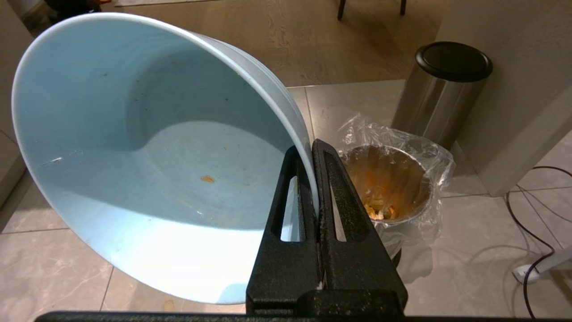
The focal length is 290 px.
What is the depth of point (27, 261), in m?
0.782
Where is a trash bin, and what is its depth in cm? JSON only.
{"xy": [452, 70], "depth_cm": 77.1}
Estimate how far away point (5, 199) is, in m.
0.901
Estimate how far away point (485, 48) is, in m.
0.836
